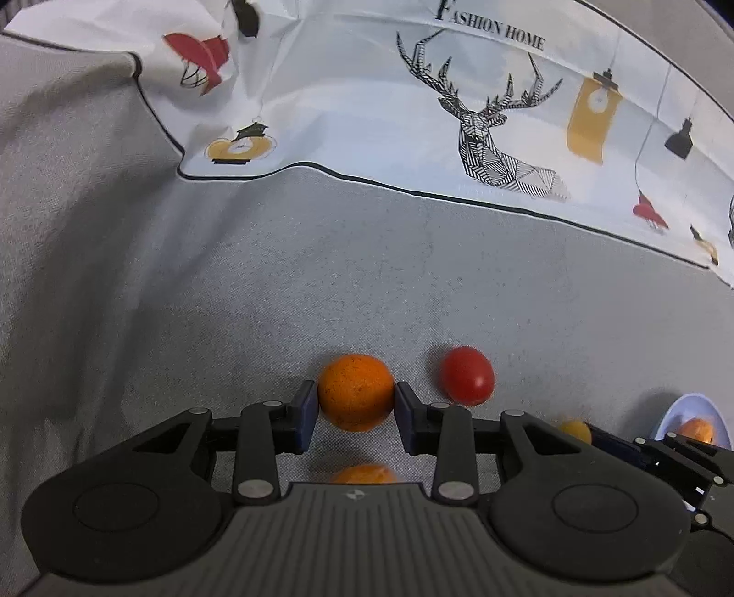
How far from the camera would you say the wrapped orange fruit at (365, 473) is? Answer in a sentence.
Seen from the camera, the wrapped orange fruit at (365, 473) lies at a depth of 13.4 centimetres.
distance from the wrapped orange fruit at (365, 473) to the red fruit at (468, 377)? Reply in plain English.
Straight-line distance, the wrapped orange fruit at (365, 473) to the red fruit at (468, 377): 7.4 centimetres.
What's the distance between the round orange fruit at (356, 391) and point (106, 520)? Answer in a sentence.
In the real scene, the round orange fruit at (356, 391) and point (106, 520) are separated by 10.9 centimetres, point to point.
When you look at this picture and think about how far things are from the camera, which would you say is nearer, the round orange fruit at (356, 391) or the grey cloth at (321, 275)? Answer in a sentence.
Comparing how far the round orange fruit at (356, 391) and the grey cloth at (321, 275) are from the camera, the nearer is the round orange fruit.
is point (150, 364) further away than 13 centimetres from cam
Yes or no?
Yes
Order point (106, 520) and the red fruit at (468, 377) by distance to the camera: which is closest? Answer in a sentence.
Of point (106, 520) and the red fruit at (468, 377), the shallower in depth is point (106, 520).
